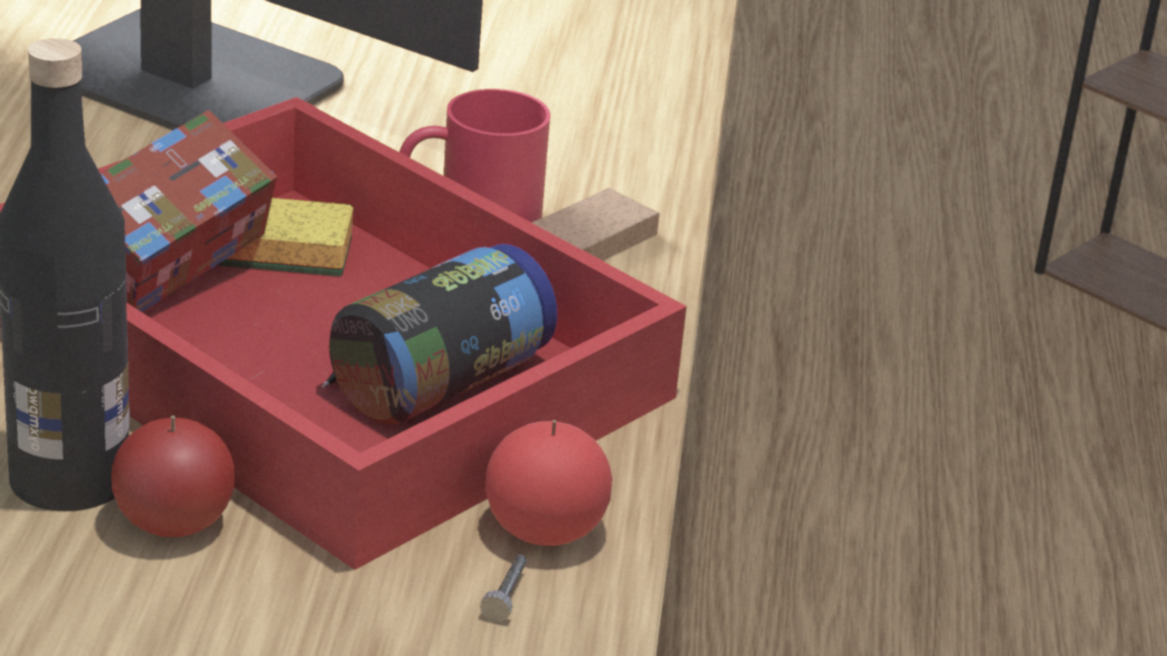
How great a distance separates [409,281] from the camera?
165.5 cm

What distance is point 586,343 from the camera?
5.333 feet

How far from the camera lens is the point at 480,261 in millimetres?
1678

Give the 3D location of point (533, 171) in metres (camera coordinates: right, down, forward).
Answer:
(-0.037, -0.118, 1.864)

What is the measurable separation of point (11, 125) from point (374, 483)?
0.640m

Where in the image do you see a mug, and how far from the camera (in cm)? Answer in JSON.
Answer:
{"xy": [495, 147], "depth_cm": 183.8}

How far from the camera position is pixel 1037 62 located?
157.70 inches

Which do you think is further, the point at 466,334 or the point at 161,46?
the point at 161,46

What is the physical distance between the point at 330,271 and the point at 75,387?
34.2 centimetres

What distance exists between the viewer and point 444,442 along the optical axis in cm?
153.4

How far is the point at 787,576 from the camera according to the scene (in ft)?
9.090

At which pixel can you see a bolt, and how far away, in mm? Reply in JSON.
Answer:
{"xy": [500, 599], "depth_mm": 1478}

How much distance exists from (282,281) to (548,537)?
0.375 m

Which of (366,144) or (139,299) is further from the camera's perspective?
(366,144)

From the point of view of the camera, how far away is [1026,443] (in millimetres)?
3042

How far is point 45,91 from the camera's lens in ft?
4.665

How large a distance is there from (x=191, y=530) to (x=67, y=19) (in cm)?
78.1

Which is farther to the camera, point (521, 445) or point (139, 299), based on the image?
point (139, 299)

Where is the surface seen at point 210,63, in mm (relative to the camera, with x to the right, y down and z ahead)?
(-309, -220, 2048)
